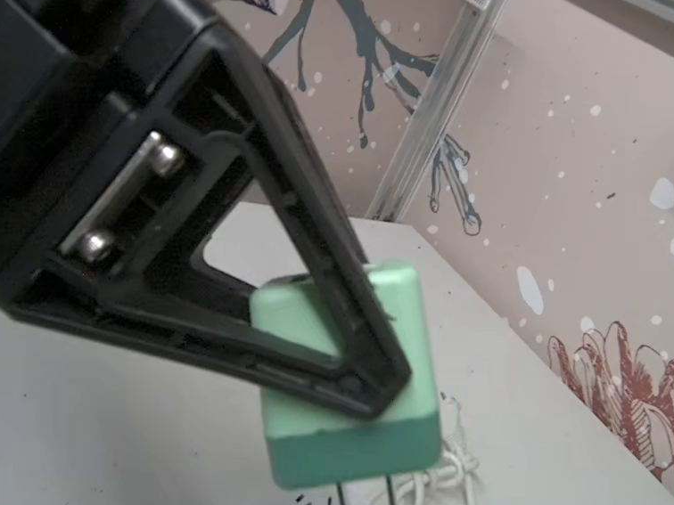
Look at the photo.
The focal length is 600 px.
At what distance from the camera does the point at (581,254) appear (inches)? 28.7 in, roughly.
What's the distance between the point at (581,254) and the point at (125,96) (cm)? I'd say 70.7 cm.
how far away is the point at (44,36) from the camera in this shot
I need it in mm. Its depth is about 102 mm.
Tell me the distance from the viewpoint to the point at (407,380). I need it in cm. That's 13.3 cm.
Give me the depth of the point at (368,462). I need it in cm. I'd say 14.1 cm.
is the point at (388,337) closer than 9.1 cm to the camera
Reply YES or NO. NO
